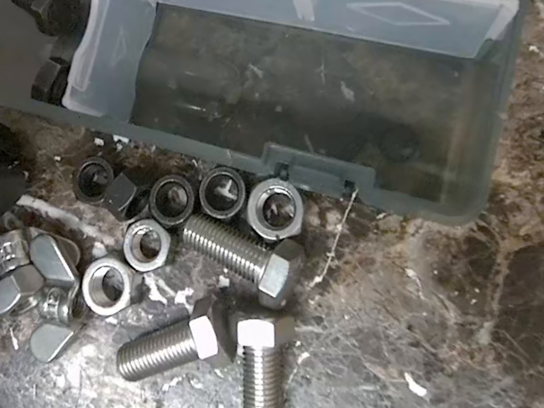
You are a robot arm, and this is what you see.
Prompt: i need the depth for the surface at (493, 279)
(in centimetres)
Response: The depth is 23.2 cm.

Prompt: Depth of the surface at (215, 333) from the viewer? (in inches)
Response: I'd estimate 8.8 in.

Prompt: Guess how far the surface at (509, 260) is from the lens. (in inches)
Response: Approximately 9.1 in.

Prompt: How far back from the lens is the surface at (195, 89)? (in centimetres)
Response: Around 25.3 cm.

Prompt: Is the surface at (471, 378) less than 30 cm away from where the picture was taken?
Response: Yes.

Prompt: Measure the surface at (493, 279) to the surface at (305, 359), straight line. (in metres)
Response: Roughly 0.080 m in a straight line.

